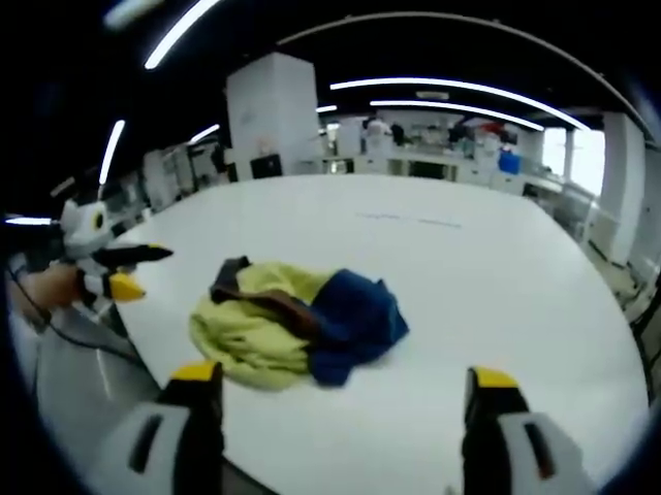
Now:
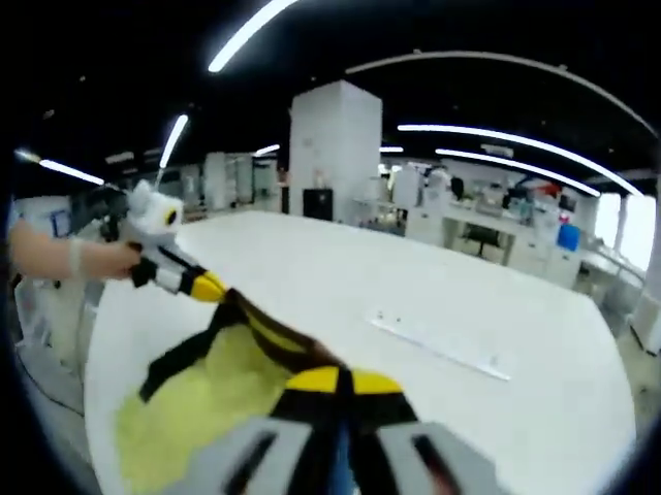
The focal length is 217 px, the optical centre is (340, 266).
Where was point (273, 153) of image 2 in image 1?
[212, 134]
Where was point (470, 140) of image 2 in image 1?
[403, 89]
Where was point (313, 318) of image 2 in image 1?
[319, 218]
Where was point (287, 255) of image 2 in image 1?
[272, 198]
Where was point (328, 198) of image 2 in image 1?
[276, 163]
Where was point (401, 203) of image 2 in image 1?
[346, 154]
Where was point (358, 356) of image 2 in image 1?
[361, 225]
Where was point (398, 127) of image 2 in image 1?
[330, 86]
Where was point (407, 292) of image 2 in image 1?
[376, 198]
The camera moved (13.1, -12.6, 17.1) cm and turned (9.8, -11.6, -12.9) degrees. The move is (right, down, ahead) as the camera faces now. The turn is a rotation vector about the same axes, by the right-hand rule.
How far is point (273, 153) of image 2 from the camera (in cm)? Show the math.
In image 1: (212, 134)
Lens distortion: too large to triangulate
Estimated depth: about 528.6 cm
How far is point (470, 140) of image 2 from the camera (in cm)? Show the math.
In image 1: (403, 89)
Lens distortion: too large to triangulate
Estimated depth: about 424.0 cm
